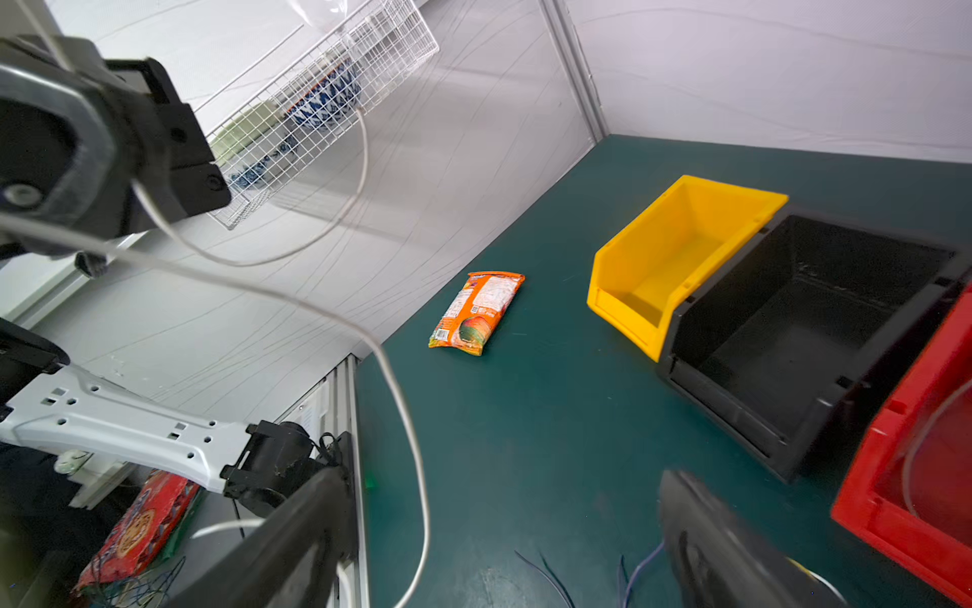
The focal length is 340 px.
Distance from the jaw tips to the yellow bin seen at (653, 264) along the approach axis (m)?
Roughly 0.340m.

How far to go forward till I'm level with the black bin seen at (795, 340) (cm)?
Roughly 20.4cm.

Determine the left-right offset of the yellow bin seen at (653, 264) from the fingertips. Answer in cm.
Right by 19.1cm.

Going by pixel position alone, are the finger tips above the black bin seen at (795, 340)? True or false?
False.

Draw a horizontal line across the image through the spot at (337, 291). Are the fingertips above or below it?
Below.

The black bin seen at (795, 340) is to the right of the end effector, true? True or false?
True.

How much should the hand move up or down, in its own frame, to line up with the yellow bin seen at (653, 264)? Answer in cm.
Down by 7.1cm.

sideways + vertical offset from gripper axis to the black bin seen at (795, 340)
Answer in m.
Right by 0.271m and down by 0.087m.

